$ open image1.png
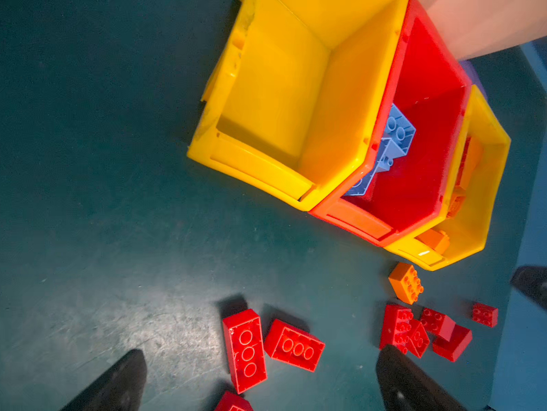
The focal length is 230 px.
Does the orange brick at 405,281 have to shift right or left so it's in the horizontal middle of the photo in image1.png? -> left
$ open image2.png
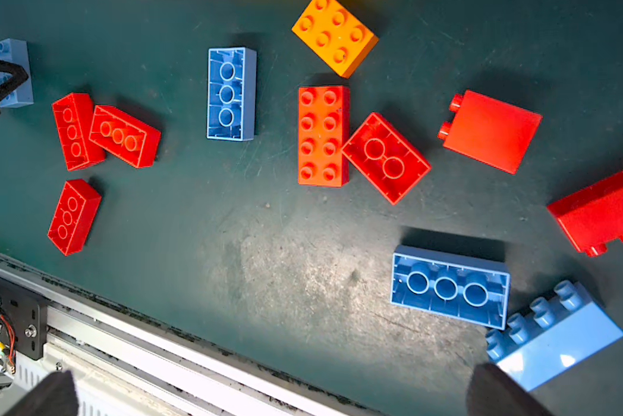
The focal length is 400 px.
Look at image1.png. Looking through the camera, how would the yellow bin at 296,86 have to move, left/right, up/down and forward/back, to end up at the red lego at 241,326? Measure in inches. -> left 2.1, down 8.7, back 0.7
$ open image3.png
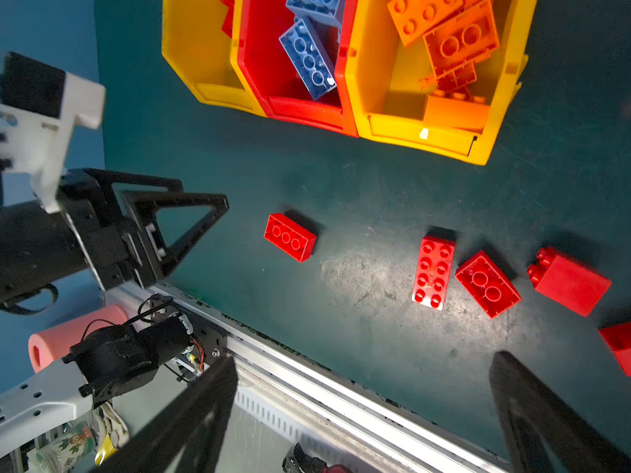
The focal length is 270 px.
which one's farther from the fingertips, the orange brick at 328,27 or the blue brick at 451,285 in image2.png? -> orange brick
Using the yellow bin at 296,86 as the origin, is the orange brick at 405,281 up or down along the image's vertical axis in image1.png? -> down
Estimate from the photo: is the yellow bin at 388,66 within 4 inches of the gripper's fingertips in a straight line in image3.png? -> no
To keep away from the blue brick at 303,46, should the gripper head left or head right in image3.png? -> right
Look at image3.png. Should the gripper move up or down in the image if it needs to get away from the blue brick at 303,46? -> down
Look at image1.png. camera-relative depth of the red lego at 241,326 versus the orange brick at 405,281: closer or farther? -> closer
